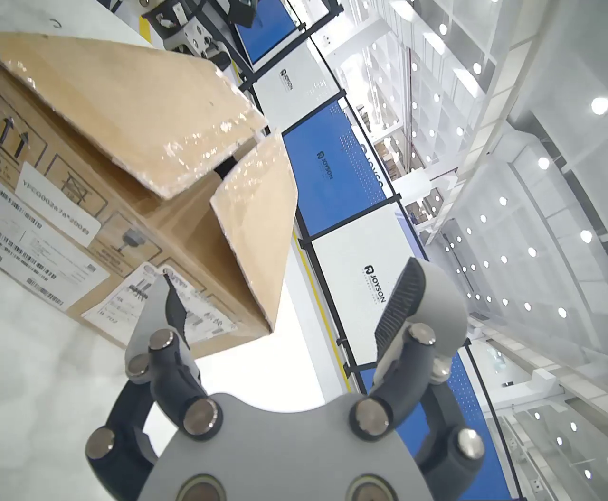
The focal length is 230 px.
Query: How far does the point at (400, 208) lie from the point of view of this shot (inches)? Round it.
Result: 89 in
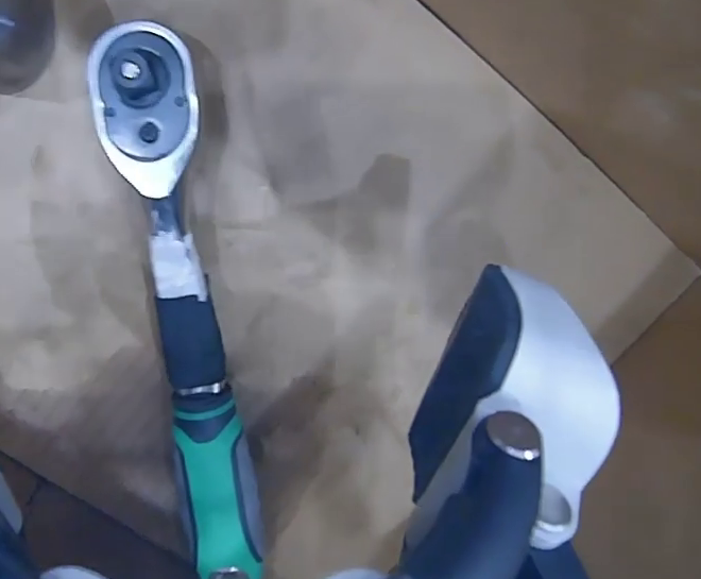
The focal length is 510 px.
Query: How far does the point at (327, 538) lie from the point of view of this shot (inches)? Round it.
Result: 9 in
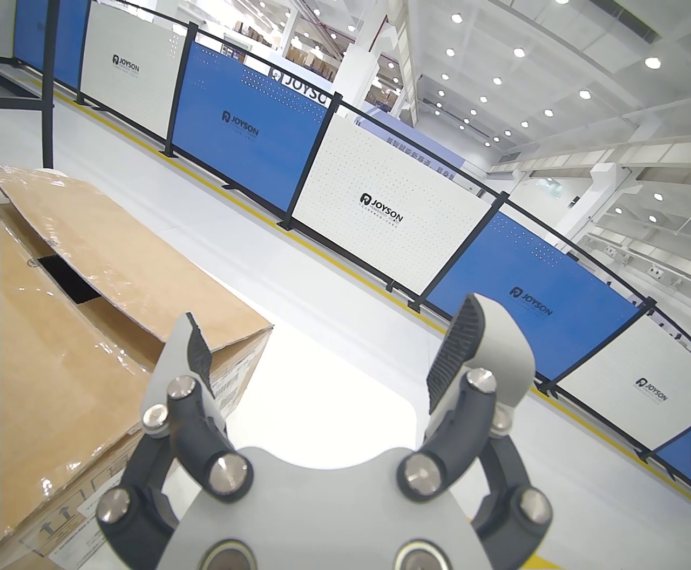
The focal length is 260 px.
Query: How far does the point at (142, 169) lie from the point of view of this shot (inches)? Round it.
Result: 82 in
